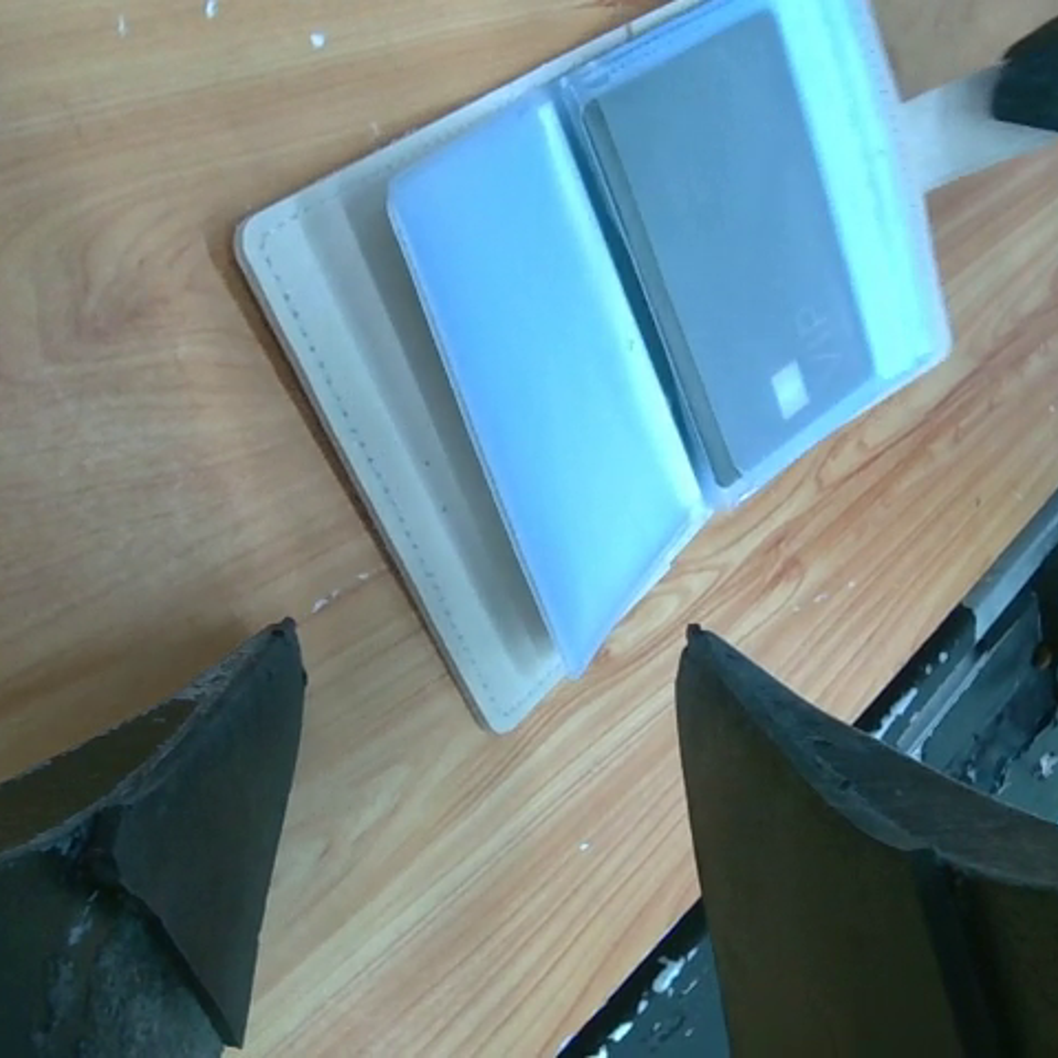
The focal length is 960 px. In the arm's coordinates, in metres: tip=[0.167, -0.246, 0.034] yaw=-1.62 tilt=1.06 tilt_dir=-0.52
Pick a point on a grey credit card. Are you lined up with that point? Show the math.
Grey credit card: at (699, 144)
Where the gripper would land if lowered vertically: (395, 635)
Offset right in the image ~ 0.058 m
Offset up in the image ~ 0.097 m
Image right, in the arm's axes = (cos(yaw), sin(yaw)) = (cos(-1.62), sin(-1.62)) = (-0.049, -0.999)
Image up, in the arm's axes = (-sin(yaw), cos(yaw)) = (0.999, -0.049)
Move = offset right * image right + offset up * image up = 0.058 * (-0.049, -0.999) + 0.097 * (0.999, -0.049) = (0.094, -0.063) m
Target = tip + move = (0.167, -0.246) + (0.094, -0.063) = (0.261, -0.309) m
Distance to move = sqrt(0.094**2 + (-0.063)**2) = 0.113 m
Lined up (within 0.02 m)? 0.113 >= 0.02, so no
